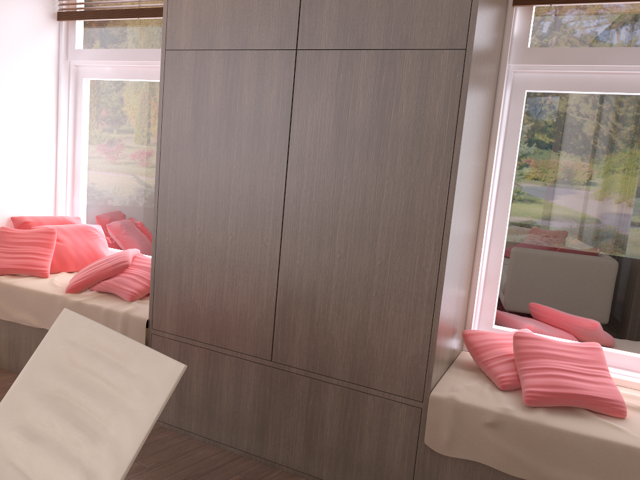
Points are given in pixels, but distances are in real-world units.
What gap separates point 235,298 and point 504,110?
58.6 inches

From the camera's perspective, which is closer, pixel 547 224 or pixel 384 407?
pixel 384 407

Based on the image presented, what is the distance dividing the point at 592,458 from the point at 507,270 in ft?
3.21

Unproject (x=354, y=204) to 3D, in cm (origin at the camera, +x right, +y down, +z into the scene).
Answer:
(13, -14, 219)

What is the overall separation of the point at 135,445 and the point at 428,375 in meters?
1.10

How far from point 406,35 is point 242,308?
1.32m

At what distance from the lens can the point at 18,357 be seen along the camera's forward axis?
3.17m

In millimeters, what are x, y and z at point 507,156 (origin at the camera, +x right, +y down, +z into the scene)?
(874, -389, 2587)

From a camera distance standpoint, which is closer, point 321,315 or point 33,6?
point 321,315

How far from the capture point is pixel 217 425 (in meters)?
2.59

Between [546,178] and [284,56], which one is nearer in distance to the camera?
[284,56]

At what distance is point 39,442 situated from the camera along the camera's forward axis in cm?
172

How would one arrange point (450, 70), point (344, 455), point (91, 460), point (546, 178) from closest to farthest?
point (91, 460)
point (450, 70)
point (344, 455)
point (546, 178)

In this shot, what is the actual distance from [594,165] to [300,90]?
1.34 meters

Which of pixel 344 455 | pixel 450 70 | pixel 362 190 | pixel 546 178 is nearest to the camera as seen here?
pixel 450 70

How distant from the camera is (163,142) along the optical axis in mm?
2574

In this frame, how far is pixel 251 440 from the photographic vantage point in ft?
8.23

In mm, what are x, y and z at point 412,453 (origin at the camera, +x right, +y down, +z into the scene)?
(364, 838, 2175)

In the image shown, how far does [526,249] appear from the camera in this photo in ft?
8.55

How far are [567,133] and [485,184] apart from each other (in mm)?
422

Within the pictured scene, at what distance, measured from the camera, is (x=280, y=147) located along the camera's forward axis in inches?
90.9

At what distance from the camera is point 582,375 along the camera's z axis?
2128 millimetres

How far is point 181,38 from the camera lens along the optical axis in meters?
2.48
